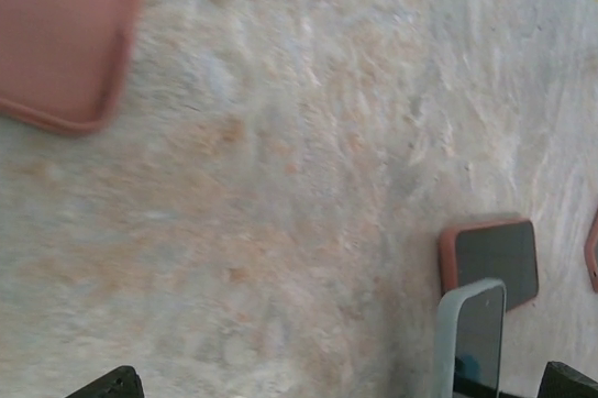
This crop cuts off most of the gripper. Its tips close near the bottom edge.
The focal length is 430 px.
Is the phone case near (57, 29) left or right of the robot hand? Left.
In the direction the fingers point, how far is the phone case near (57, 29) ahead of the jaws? 86 mm.
